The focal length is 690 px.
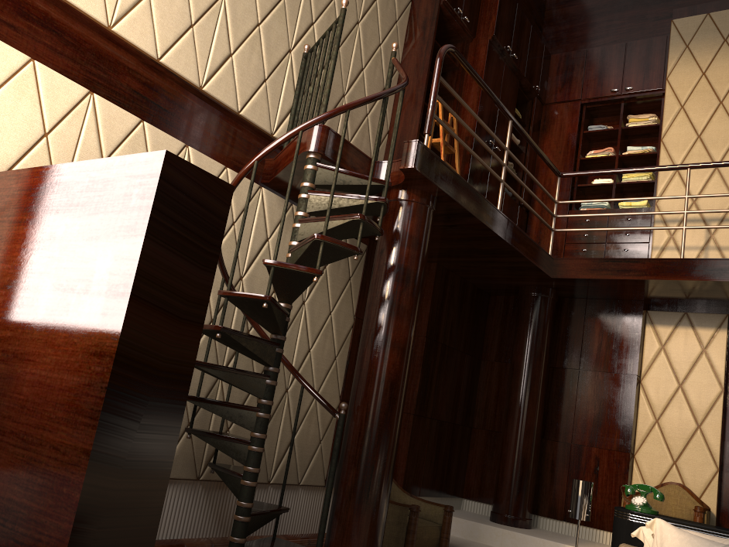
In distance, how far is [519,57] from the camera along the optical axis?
6236mm

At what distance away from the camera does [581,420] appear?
18.4ft

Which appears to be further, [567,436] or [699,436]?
[567,436]

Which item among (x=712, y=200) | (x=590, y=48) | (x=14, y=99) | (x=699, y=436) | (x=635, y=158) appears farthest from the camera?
(x=590, y=48)

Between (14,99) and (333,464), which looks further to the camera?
(333,464)

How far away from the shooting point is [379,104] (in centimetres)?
525

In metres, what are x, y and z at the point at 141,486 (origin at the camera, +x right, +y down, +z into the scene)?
(-0.68, 0.64, 2.07)

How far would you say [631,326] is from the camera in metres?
5.59

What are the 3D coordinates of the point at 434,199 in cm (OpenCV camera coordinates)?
(41, -43, 404)

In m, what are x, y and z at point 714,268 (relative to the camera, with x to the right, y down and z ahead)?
(2.41, -0.03, 4.75)

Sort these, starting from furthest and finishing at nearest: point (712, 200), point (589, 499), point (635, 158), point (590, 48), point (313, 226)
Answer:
point (590, 48)
point (635, 158)
point (712, 200)
point (313, 226)
point (589, 499)

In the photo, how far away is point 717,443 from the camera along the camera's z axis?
5.11 metres

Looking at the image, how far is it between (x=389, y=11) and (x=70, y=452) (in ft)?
14.3

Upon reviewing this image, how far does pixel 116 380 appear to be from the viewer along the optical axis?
1989 millimetres

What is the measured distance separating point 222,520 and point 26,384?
2.14m

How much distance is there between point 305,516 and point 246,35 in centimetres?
313

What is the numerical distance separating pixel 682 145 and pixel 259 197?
3.78 metres

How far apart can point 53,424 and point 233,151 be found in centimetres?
241

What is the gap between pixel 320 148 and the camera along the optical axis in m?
3.70

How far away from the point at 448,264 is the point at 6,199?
358 cm

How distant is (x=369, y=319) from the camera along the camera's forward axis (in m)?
3.88

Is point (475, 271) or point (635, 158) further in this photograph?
point (635, 158)

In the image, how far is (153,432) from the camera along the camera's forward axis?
2.10 meters
